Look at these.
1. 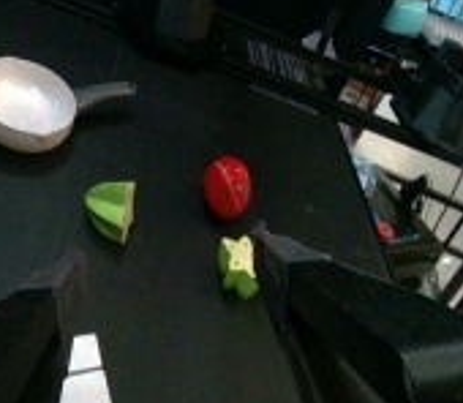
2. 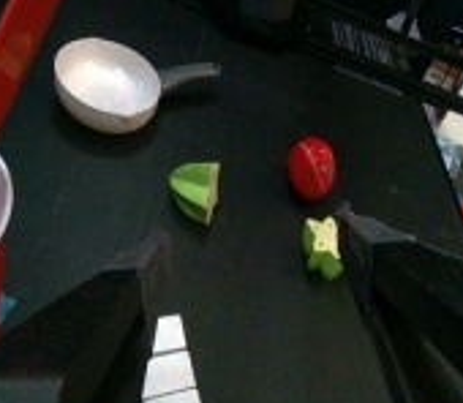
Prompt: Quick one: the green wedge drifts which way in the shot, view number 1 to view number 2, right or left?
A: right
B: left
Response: A: right

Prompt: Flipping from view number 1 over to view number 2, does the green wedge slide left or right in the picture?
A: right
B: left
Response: A: right

